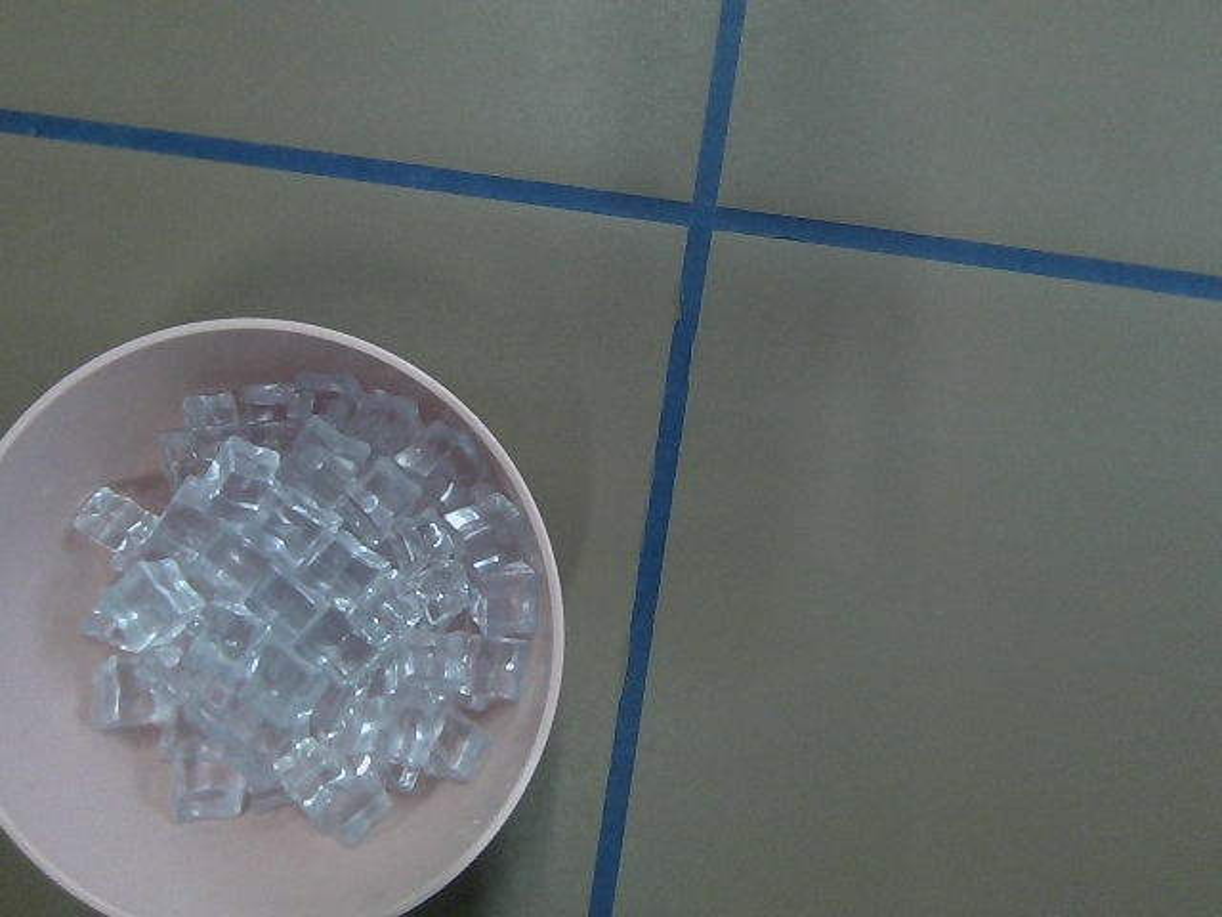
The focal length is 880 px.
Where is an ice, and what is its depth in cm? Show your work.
Location: (125, 705)
Edge pixels: (131, 658), (131, 726)
Size in the image = 726 − 658 = 68 px
Actual size ≈ 2.6 cm
Distance = focal length × actual size / size in the image = 880 × 2.6 / 68 = 33.6 cm
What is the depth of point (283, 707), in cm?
32.4
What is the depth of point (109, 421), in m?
0.31
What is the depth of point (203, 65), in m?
0.38
